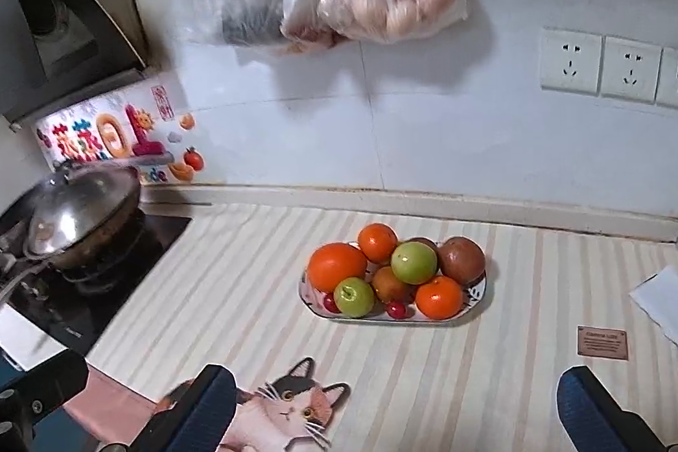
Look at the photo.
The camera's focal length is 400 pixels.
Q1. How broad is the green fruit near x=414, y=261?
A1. 5.9 centimeters or so.

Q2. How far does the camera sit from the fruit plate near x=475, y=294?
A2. 55.3 centimeters, roughly.

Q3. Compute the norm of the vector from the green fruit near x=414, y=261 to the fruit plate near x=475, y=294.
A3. 10.9 centimeters

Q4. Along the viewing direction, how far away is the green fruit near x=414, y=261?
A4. Its depth is about 50.9 centimeters.

